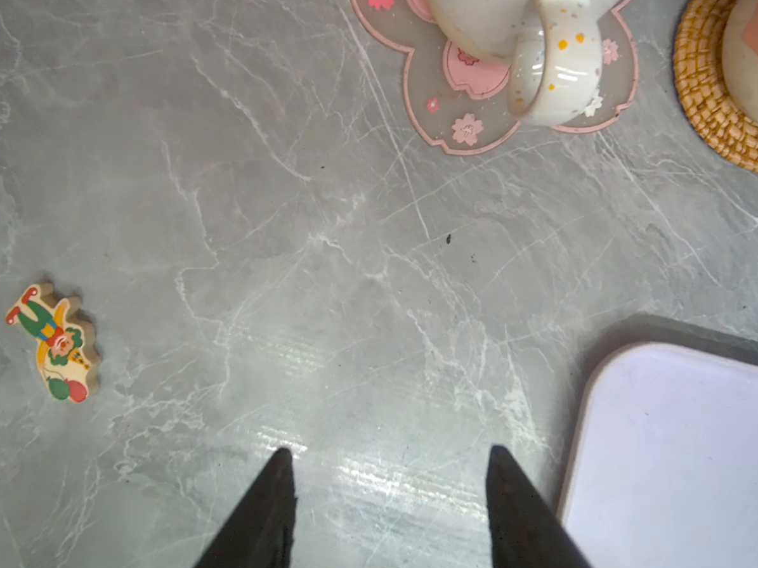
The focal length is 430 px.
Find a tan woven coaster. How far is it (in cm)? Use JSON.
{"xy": [746, 145], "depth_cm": 21.3}
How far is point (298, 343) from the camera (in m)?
0.21
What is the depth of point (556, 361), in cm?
21.5
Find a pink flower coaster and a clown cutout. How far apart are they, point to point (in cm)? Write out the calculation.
Pink flower coaster: at (463, 121), depth ≈ 21.5 cm
Clown cutout: at (66, 359), depth ≈ 20.5 cm
Difference across the image ≈ 22.2 cm
Depth difference = 21.5 - 20.5 = 1.0 cm
Straight-line distance = √(difference across the image² + depth difference²) = √(22.2² + 1.0²) = 22.2 cm
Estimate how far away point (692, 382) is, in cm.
21.2
